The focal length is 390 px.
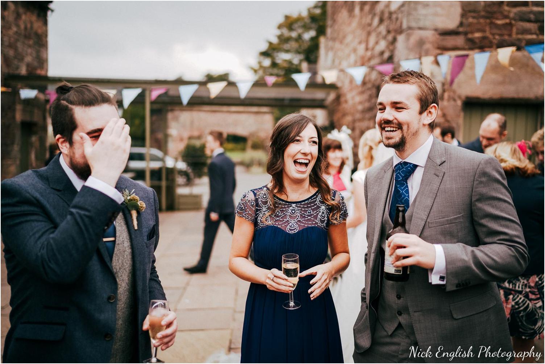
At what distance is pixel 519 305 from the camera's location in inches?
146

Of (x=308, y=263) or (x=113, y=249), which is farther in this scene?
(x=308, y=263)

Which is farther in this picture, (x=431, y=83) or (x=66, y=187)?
(x=431, y=83)

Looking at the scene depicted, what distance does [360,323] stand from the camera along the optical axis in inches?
82.9

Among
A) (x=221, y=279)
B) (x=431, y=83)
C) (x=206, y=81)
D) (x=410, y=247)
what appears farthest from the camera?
(x=206, y=81)

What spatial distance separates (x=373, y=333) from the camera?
2.02 meters

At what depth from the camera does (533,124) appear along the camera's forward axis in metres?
6.83

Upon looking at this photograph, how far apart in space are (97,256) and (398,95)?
1558mm

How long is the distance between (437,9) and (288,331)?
6124mm

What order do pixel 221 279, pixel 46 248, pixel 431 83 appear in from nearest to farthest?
pixel 46 248 < pixel 431 83 < pixel 221 279

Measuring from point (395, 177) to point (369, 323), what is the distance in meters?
0.76

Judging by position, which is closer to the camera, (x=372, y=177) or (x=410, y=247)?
(x=410, y=247)

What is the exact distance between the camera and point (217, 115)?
17.0m

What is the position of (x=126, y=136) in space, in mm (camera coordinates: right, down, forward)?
(-587, -184, 1579)

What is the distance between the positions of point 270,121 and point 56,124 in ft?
63.5

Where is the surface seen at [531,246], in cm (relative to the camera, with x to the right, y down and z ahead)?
(244, 60, 370)

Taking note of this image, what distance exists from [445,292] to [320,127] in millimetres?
1252

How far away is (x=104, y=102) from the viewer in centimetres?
163

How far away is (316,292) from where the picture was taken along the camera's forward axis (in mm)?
2082

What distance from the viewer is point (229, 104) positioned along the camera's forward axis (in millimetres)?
11984

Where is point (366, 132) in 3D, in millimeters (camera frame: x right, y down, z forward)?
(1010, -529, 4242)

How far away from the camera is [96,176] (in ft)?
4.88

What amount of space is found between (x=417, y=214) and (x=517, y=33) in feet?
20.7
